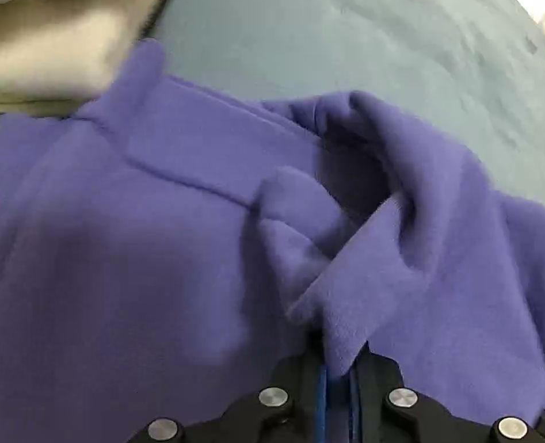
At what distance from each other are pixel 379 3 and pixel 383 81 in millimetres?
122

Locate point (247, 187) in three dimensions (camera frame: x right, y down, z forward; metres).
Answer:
(-0.011, -0.015, 0.157)

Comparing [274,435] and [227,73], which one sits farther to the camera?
[227,73]

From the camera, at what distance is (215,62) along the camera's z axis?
20.7 centimetres

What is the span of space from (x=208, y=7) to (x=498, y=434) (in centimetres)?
27.9

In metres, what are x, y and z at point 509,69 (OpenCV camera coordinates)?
(0.356, -0.246, 0.422)

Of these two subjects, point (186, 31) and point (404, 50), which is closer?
point (186, 31)

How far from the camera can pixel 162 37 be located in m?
0.199

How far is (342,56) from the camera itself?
0.258 m

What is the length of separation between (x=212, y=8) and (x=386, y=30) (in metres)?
0.177

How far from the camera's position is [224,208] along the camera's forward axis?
151mm

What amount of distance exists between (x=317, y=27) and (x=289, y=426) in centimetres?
27.9

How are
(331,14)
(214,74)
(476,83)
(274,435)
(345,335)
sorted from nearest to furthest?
(274,435)
(345,335)
(214,74)
(331,14)
(476,83)

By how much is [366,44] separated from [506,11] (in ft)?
1.947

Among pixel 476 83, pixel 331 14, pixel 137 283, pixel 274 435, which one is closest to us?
pixel 274 435

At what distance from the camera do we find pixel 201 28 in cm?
21.2

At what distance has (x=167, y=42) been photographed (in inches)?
7.82

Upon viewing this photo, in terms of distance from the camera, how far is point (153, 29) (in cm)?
19.8

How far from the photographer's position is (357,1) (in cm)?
29.6

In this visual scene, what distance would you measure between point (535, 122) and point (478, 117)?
0.624 ft

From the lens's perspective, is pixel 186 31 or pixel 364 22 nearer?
pixel 186 31

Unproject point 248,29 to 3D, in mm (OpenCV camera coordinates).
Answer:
(-22, -137, 227)

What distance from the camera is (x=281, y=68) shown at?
226mm
